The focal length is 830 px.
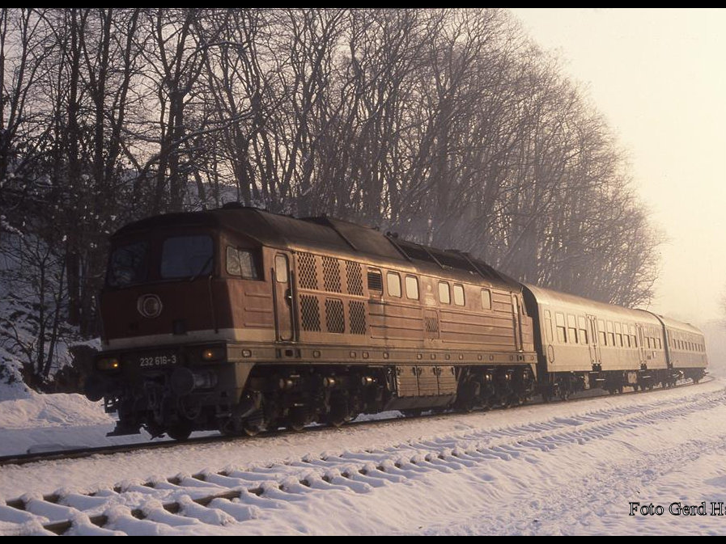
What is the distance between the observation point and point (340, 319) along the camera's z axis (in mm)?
15199

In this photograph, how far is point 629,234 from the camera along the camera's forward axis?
6240cm

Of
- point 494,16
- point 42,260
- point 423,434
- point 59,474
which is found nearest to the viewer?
point 59,474

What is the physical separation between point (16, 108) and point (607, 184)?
37.9m

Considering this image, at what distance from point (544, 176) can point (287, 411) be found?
3666 centimetres

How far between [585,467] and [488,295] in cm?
886

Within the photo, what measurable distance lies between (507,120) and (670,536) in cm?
3345

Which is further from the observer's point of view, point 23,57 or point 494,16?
point 494,16

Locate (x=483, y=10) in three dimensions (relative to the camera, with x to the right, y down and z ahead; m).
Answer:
(5.35, -11.63, 37.02)

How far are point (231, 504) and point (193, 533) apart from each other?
1096 mm

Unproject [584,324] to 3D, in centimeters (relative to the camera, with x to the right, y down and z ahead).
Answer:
(776, 184, 2925)

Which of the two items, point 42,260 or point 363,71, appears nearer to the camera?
point 42,260

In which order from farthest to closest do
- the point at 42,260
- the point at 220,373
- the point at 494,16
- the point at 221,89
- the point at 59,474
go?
the point at 494,16, the point at 221,89, the point at 42,260, the point at 220,373, the point at 59,474

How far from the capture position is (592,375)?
30.0 metres

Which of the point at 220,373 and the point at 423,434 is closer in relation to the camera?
the point at 220,373

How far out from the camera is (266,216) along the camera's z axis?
1455 centimetres

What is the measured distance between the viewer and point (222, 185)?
89.5 feet

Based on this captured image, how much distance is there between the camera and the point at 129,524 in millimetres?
7590

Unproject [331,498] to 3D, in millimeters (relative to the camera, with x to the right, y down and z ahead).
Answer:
(-343, 2465, 9051)

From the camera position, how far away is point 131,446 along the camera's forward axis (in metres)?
12.6

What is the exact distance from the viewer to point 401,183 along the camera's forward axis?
1439 inches

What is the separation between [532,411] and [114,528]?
1528cm

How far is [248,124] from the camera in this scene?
93.4 ft
